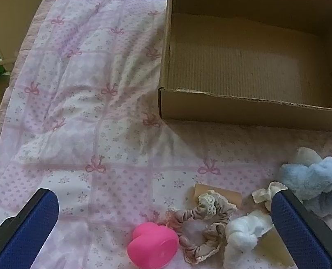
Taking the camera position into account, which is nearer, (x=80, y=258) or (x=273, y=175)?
(x=80, y=258)

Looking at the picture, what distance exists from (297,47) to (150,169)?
306 mm

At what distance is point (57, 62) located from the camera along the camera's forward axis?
35.6 centimetres

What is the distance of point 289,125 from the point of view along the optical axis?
30.6cm

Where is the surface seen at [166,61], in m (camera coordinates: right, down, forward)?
(0.001, -0.074, 0.249)

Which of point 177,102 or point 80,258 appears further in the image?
point 177,102

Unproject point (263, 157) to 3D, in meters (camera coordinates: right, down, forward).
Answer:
(0.119, 0.029, 0.295)

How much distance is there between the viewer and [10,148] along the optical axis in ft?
0.96

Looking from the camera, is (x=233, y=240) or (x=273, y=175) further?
(x=273, y=175)

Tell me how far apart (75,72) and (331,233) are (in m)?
0.36

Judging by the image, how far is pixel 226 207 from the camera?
23.5cm

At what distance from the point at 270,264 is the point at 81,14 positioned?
1.504ft

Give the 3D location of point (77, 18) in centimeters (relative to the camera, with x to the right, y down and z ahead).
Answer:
(-15.5, -20.0, 38.5)

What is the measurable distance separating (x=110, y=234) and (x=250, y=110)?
0.639 feet

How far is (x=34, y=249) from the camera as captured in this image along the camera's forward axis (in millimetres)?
84

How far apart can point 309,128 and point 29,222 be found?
340mm

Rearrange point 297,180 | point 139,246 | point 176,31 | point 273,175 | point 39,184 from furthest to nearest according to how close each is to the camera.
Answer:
point 176,31, point 273,175, point 39,184, point 297,180, point 139,246

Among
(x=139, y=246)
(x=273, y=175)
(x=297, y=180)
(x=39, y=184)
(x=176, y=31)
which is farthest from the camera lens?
(x=176, y=31)

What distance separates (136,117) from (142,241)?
160 mm

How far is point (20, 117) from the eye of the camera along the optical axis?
316 millimetres

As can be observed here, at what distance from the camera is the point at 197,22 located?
36.5 cm

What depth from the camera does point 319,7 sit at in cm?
30.0

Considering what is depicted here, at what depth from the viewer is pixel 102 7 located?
0.44 m
